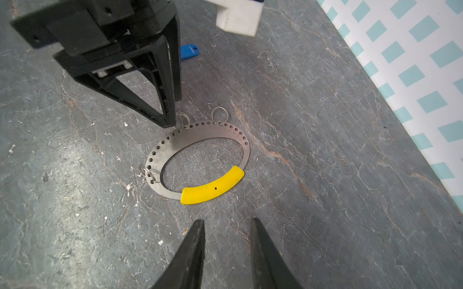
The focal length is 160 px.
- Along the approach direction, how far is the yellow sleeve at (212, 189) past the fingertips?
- about 8.4 cm
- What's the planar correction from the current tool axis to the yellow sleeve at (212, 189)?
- left: 1.6 cm, down: 4.9 cm
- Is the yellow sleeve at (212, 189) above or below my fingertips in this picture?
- above
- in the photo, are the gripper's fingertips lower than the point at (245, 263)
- no
